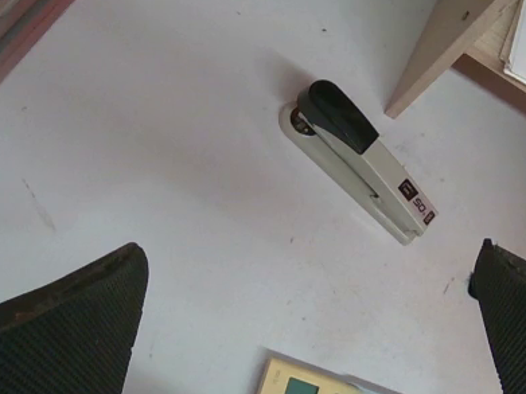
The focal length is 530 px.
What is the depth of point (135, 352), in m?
0.351
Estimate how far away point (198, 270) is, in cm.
38.2
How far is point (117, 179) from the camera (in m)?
0.384
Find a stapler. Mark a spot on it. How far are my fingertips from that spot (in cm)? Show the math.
Where the fingertips would meet: at (310, 255), depth ≈ 14.9 cm
Stapler: at (323, 121), depth ≈ 39.8 cm
Ahead = object depth - fingertip depth = 39.8 - 14.9 = 24.9 cm
Right of the fingertips ≈ 0.7 cm
Down from the fingertips ≈ -7.1 cm
Total distance = sqrt(ahead^2 + right^2 + down^2) = sqrt(24.9^2 + 0.7^2 + (-7.1)^2) = 25.9 cm
